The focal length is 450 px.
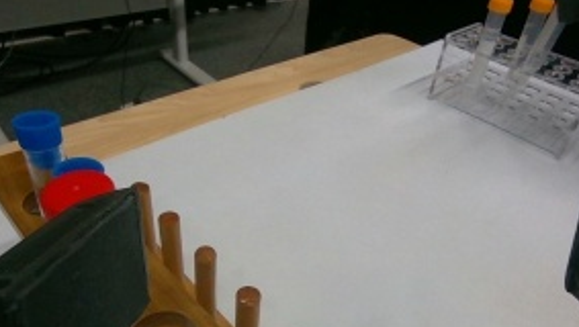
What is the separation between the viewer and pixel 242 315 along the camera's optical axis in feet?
0.59

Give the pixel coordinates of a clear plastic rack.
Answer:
(537, 99)

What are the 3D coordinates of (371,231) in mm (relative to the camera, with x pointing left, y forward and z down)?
(-60, 320, 50)

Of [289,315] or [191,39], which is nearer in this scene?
[289,315]

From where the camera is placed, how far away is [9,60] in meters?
1.82

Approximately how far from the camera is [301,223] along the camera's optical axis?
1.059 ft

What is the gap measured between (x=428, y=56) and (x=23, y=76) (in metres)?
1.67

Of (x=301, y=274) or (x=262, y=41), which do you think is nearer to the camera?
(x=301, y=274)

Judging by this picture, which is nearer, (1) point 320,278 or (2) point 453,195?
(1) point 320,278

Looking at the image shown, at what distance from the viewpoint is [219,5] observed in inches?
97.96

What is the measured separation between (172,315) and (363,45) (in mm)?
587

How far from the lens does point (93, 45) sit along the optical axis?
2.01m

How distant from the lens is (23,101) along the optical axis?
5.323ft

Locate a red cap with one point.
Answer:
[74,191]

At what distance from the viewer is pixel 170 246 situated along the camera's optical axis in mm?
218

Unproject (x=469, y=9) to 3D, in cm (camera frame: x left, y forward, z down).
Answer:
(-46.6, 114.4, -39.8)

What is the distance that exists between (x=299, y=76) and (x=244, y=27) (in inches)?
75.97

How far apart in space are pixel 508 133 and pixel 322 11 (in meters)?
1.23

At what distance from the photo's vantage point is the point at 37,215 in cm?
19.2
